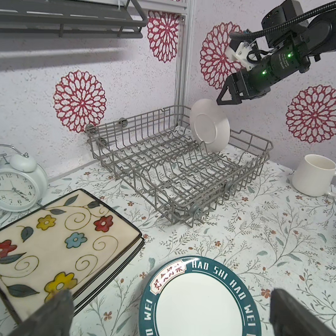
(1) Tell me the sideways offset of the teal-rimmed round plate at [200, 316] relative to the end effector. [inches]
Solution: To be in line with the teal-rimmed round plate at [200, 316], the fingertips should slide 1.8 inches right.
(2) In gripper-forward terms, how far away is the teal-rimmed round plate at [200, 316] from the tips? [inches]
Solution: Counting only the direction the gripper points, the teal-rimmed round plate at [200, 316] is ahead of the jaw tips by 5.7 inches.
